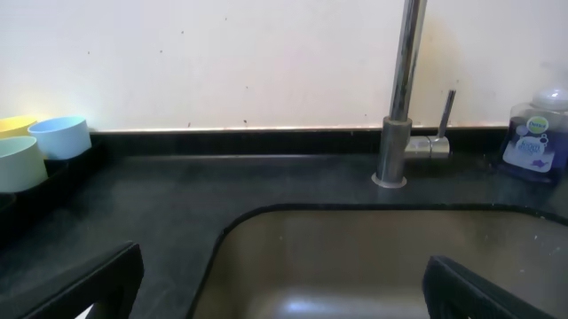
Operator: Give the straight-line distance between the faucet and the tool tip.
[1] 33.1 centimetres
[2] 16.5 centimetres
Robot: 1
